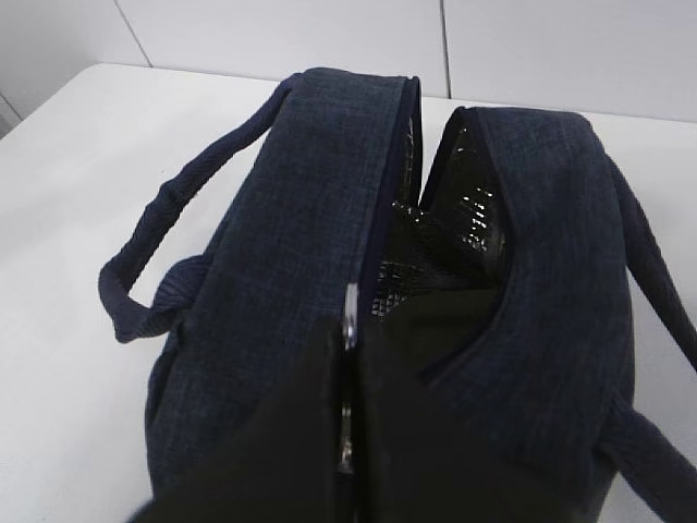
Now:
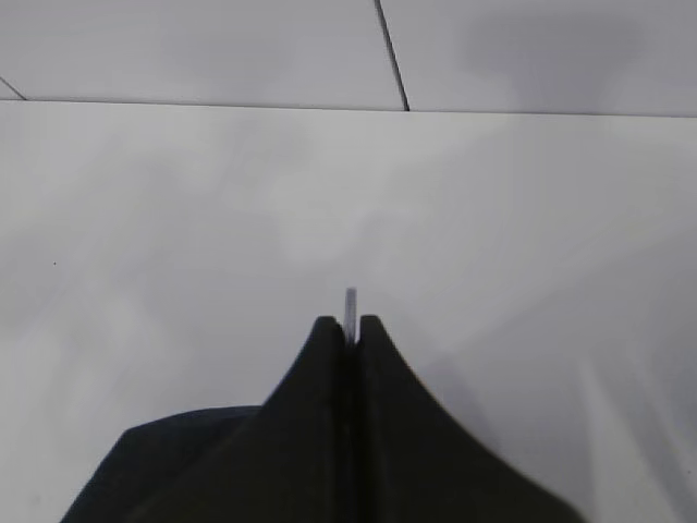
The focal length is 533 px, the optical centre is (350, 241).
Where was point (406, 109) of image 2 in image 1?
[449, 97]
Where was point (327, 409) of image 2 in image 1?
on the gripper
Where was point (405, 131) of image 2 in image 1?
[445, 109]
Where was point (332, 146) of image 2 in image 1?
hidden
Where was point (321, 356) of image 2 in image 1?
on the gripper
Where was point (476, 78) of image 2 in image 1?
[504, 73]
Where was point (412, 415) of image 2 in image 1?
on the gripper
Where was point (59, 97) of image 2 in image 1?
[181, 67]
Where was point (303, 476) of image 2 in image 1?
on the gripper
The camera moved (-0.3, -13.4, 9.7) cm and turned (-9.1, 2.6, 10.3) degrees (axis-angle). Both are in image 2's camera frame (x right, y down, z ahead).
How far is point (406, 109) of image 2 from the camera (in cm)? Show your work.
Same point in image 1: (449, 97)
Lens distortion: small
Without the rotation = (449, 97) rotated by (9.1, -2.6, -10.3) degrees = (393, -11)
Disparity in y = -11 - 109 = -120 px
Pixels from centre = -11 - 241 = -252 px
Depth = (focal length * move down - pixels from centre * move ahead) / disparity = (533 * (-13.4) - (-252) * 9.7) / (-120) = (-7142.2 - (-2444.4)) / (-120) = -4697.8 / (-120) = 39.1 cm
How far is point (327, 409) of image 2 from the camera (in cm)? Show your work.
Same point in image 1: it moves with the camera, so can't triangulate
Estimated depth: about 8.1 cm
